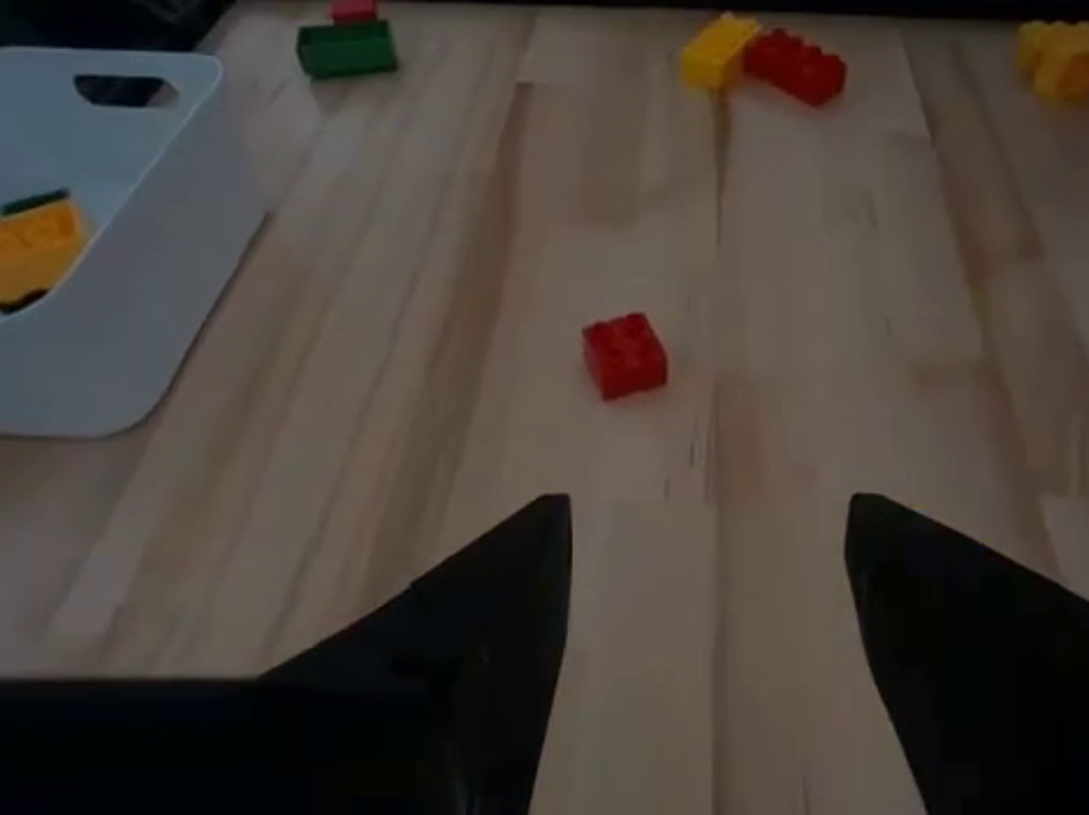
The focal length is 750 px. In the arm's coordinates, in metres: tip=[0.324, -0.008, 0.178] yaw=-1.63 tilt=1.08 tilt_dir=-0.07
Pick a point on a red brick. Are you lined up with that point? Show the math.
Red brick: pixel (624, 353)
Spot straight below the gripper: below the picture
Offset right in the picture ≈ -0.020 m
Offset up in the picture ≈ 0.189 m
Picture right, in the arm's axes = (cos(yaw), sin(yaw)) = (cos(-1.63), sin(-1.63)) = (-0.059, -0.998)
Picture up, in the arm's axes = (-sin(yaw), cos(yaw)) = (0.998, -0.059)
Move = offset right × picture right + offset up × picture up = -0.020 × (-0.059, -0.998) + 0.189 × (0.998, -0.059) = (0.190, 0.009) m
New position = tip + move = (0.324, -0.008) + (0.190, 0.009) = (0.514, 0.001) m
Distance to move = √(0.190² + 0.009²) = 0.190 m
Lined up (within 0.02 m)? 0.190 ≥ 0.02, so no
